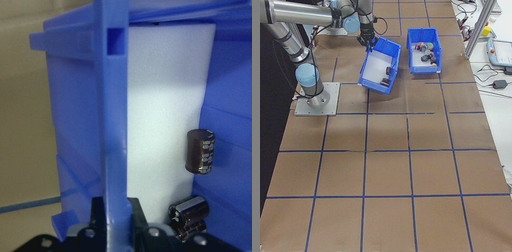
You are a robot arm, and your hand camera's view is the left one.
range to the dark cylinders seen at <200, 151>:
252 millimetres
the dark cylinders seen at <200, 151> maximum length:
48 millimetres
